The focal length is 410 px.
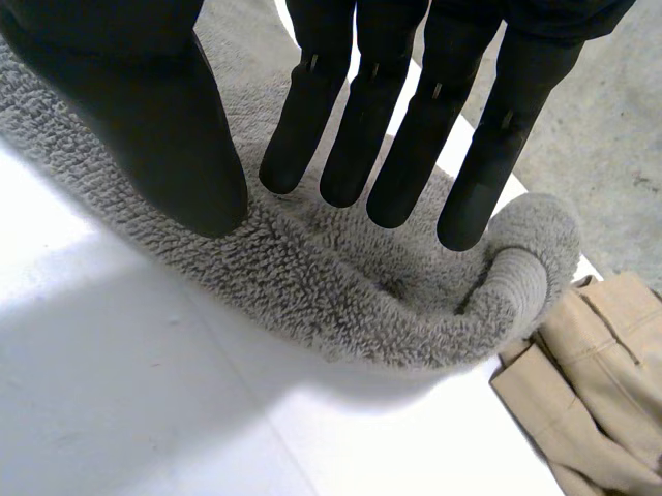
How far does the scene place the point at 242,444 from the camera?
0.127m

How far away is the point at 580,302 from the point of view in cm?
23.9

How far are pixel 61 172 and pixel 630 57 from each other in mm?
594

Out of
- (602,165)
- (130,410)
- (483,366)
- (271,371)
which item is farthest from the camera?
(602,165)

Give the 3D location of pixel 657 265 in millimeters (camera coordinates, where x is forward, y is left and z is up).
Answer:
(513, -420, -26)

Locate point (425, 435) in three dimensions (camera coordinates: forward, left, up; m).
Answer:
(0.174, -0.042, -0.082)

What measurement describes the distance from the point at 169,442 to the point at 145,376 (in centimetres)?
2.0

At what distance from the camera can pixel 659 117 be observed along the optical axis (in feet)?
1.556

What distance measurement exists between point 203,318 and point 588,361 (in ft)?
0.668

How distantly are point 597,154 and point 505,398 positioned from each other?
438mm

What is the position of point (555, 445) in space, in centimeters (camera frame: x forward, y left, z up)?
(20.6, -11.7, -10.3)

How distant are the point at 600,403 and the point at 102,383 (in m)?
0.236

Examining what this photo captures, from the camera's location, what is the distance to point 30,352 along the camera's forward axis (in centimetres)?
10.7

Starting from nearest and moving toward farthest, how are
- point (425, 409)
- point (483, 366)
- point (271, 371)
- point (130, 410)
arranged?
1. point (130, 410)
2. point (271, 371)
3. point (425, 409)
4. point (483, 366)

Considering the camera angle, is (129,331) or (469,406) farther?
(469,406)

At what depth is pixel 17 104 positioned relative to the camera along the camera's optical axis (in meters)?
0.133

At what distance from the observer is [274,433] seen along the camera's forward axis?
13.5 centimetres

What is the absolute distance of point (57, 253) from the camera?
123mm

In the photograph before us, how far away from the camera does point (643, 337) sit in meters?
0.276

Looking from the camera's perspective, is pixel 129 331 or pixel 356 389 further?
pixel 356 389

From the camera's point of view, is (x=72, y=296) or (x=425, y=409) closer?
(x=72, y=296)

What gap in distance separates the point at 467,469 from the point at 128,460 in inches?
5.51

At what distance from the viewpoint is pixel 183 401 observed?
12.3 cm
